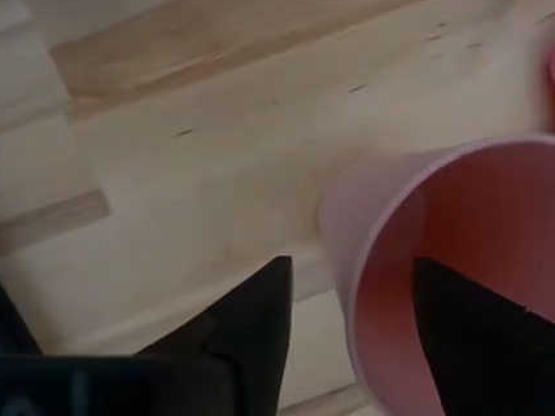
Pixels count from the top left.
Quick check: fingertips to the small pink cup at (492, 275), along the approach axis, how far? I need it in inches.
1.5 inches

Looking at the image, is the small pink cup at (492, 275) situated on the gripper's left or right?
right

